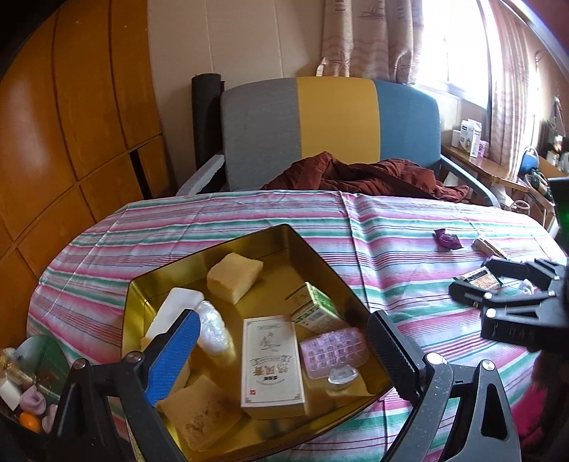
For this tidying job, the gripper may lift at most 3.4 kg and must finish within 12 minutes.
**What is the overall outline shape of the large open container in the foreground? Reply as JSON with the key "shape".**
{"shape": "rounded rectangle"}

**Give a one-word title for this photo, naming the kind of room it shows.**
Bedroom

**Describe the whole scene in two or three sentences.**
A bed with a striped, patterned cover fills most of the view, with a large open container of boxes and other small items resting on it. A padded panel in grey, yellow and blue stands behind a crumpled dark red cloth, with brown cabinets on the left and a bright curtained window on the right. Black gripper parts reach in from the bottom and right edges.

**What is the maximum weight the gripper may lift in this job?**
The gripper may lift at most 3.4 kg.

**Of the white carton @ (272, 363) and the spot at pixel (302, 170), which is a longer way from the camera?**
the spot at pixel (302, 170)

